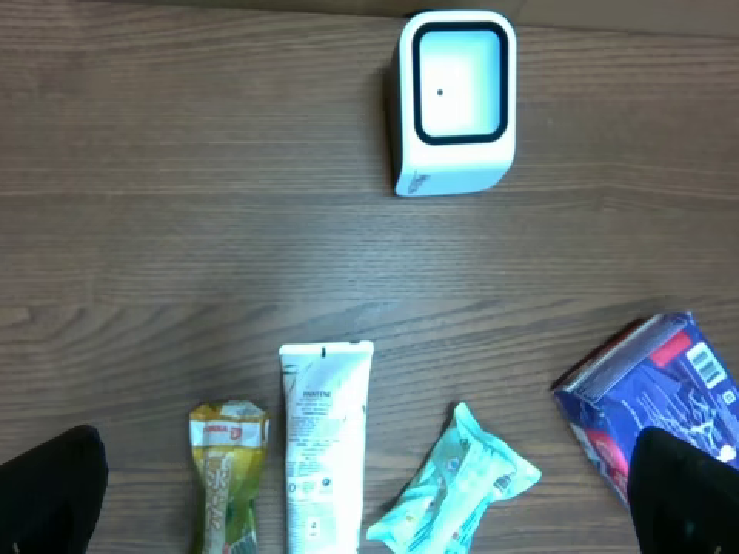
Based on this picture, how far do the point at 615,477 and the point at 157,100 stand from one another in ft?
1.588

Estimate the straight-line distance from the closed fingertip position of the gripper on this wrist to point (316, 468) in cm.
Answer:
28.4

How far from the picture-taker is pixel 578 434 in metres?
0.423

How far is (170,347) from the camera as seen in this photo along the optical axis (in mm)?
388

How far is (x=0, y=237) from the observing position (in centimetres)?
37.9

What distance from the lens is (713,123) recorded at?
19.30 inches

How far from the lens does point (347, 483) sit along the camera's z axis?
0.363 m

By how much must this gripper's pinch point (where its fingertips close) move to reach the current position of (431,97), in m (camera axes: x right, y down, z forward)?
(0.048, -0.165, 0.272)

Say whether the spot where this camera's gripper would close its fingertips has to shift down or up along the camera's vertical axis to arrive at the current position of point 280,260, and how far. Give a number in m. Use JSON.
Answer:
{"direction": "up", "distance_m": 0.047}

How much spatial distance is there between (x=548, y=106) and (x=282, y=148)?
248mm

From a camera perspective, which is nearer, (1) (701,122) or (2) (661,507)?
(2) (661,507)

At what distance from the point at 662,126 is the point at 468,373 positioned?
1.000 feet

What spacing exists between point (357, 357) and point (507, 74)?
24.0 cm

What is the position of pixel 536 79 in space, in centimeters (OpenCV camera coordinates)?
(15.5, -18.4, 46.6)

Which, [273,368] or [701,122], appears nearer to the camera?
[273,368]

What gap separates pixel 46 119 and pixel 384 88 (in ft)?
0.918

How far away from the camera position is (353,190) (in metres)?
0.427

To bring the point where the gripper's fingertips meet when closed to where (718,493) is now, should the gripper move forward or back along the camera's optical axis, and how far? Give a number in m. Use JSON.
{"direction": "back", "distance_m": 0.025}

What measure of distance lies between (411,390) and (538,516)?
150 mm

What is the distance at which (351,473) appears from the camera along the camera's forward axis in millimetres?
366

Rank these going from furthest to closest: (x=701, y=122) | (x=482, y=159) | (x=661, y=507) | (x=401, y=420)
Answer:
1. (x=701, y=122)
2. (x=401, y=420)
3. (x=482, y=159)
4. (x=661, y=507)

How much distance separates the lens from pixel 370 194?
428mm

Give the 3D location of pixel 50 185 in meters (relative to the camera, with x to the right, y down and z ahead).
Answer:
(-0.254, -0.073, 0.389)

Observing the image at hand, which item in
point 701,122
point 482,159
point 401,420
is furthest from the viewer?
point 701,122

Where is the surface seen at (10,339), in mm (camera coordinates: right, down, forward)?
(-274, 48, 371)

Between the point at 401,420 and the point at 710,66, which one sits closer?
the point at 401,420

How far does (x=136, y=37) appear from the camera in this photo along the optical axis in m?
0.414
